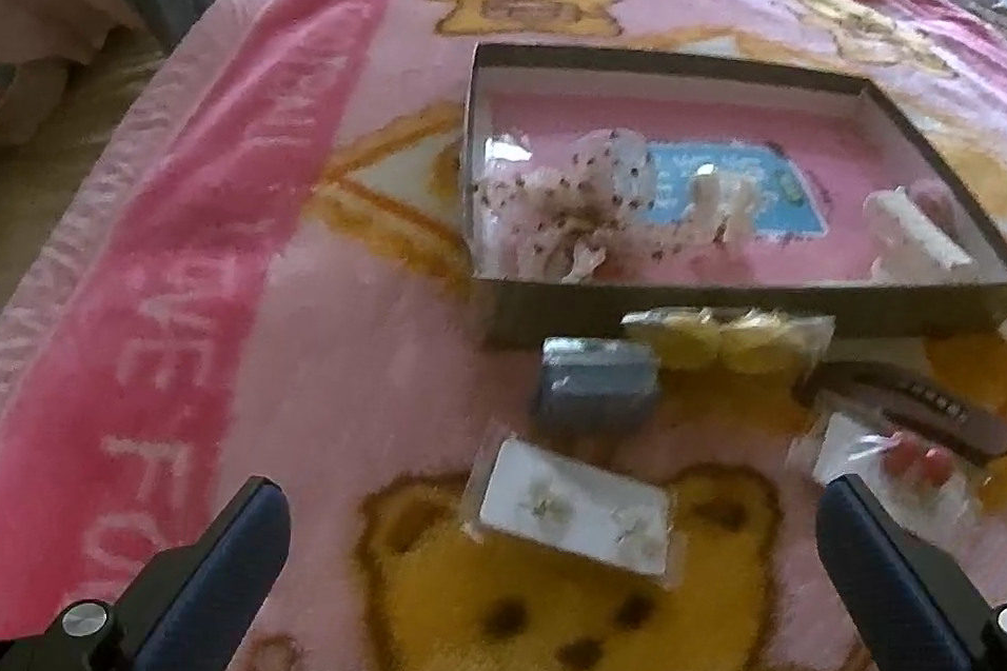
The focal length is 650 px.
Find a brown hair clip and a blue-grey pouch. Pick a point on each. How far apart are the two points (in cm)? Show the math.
Brown hair clip: pixel (908, 406), depth: about 24.6 cm
Blue-grey pouch: pixel (591, 382), depth: about 23.0 cm
Offset across the image: about 14.0 cm
Depth offset = 24.6 - 23.0 = 1.6 cm
Straight-line distance = sqrt(offset across the image^2 + depth offset^2) = sqrt(14.0^2 + 1.6^2) = 14.1 cm
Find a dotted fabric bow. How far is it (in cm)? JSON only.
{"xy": [568, 205], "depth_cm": 30.4}
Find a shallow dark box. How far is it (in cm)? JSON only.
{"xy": [568, 311], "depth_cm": 26.1}
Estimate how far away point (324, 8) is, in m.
0.517
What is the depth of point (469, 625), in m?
0.191
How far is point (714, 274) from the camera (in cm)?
31.6
